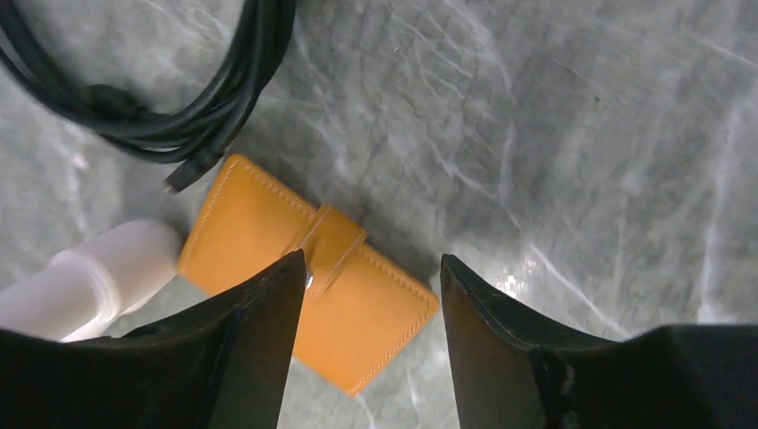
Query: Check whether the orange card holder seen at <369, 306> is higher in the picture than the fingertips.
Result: No.
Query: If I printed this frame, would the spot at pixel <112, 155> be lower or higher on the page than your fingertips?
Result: Higher.
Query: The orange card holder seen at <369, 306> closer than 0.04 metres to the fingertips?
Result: Yes.
